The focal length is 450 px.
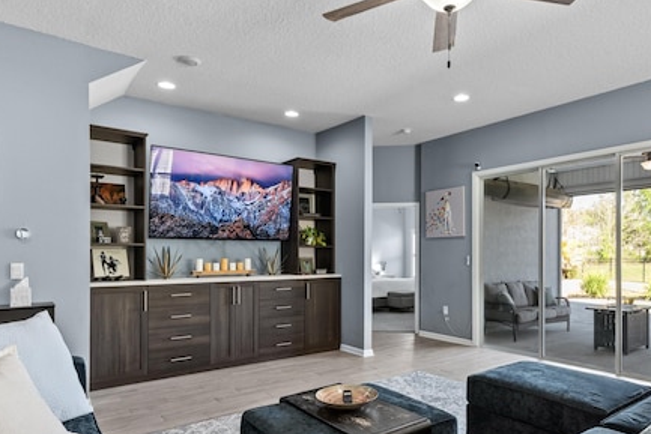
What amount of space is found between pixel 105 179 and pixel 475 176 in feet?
14.2

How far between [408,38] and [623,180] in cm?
272

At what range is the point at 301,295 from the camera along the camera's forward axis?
535 centimetres

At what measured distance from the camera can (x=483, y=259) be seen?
576 centimetres

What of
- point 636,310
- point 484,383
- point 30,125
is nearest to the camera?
point 484,383

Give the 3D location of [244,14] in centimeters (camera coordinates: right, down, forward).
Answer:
(-54, -138, 319)

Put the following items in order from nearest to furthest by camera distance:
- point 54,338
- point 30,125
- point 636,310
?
point 54,338, point 30,125, point 636,310

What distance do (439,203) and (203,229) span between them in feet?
10.6

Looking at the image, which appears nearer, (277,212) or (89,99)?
(89,99)

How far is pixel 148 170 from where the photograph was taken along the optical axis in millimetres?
4748

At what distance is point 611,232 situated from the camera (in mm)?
4470

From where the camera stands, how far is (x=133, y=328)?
4.26m

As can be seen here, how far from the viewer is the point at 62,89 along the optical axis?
3.65 m

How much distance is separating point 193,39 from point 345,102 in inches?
72.7

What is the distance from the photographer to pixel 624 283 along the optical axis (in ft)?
14.1

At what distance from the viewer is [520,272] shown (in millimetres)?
5296

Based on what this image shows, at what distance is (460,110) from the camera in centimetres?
517

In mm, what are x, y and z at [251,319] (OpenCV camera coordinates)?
(-806, 1141, 4955)

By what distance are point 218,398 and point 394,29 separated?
324 cm

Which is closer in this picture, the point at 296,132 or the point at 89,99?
the point at 89,99

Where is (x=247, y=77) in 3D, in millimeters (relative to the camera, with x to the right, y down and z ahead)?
(-712, -1286, 4300)

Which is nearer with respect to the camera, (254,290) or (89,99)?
(89,99)

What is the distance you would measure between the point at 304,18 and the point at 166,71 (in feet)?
5.28
